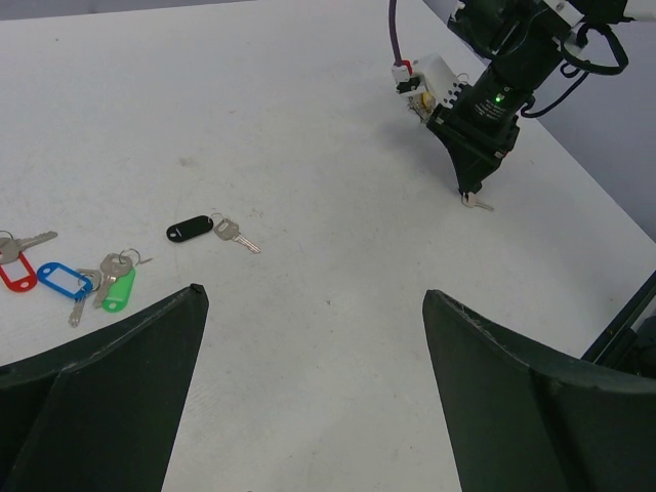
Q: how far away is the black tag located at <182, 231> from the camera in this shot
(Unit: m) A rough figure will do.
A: That's 0.41 m.
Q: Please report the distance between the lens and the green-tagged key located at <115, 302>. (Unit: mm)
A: It's roughly 356 mm from the lens.
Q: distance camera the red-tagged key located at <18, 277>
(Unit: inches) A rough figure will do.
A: I'd estimate 13 in.
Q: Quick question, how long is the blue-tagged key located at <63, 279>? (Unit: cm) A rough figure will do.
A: About 5 cm.
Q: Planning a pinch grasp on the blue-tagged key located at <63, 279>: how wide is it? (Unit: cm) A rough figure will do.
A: Maybe 2 cm.
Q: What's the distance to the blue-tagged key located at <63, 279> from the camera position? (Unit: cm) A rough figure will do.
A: Roughly 35 cm from the viewpoint.
